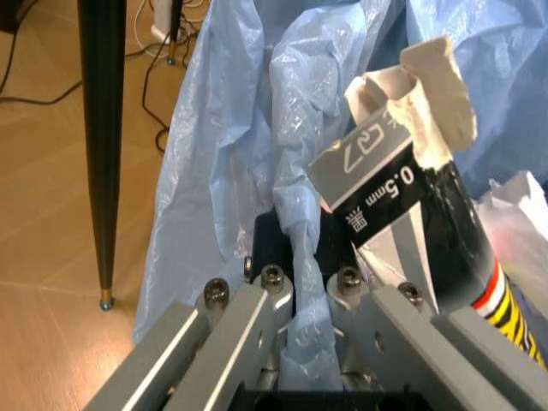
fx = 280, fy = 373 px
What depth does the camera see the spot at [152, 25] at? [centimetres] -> 116.4 centimetres from the camera.
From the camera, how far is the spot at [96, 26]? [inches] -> Approximately 11.3 inches.
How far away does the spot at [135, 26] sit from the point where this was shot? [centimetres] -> Maybe 114.3 centimetres.
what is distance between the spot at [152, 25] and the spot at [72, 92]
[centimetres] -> Roughly 40.4 centimetres.
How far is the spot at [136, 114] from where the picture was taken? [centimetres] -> I'd say 98.4 centimetres.
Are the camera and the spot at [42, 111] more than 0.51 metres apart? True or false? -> true
